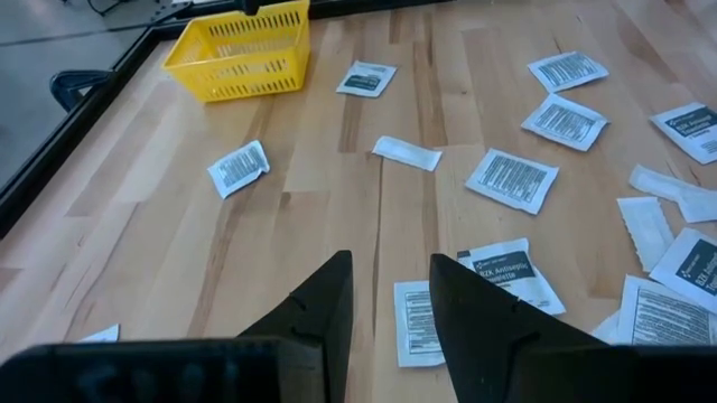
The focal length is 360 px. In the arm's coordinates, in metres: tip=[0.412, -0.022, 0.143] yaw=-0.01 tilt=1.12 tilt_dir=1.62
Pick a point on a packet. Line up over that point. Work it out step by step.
Packet: pixel (420, 326)
Where the gripper would land: (413, 397)
Error right in the image ≈ 0.010 m
Error up in the image ≈ 0.039 m
Image right, in the arm's axes = (cos(yaw), sin(yaw)) = (cos(-0.01), sin(-0.01)) = (1.000, -0.010)
Image up, in the arm's axes = (-sin(yaw), cos(yaw)) = (0.010, 1.000)
Move = error right * image right + error up * image up = 0.010 * (1.000, -0.010) + 0.039 * (0.010, 1.000) = (0.010, 0.039) m
Goal = tip + move = (0.412, -0.022) + (0.010, 0.039) = (0.422, 0.017) m
Length of the move = sqrt(0.010^2 + 0.039^2) = 0.040 m
Lined up already (within 0.02 m)? 0.040 >= 0.02, so no
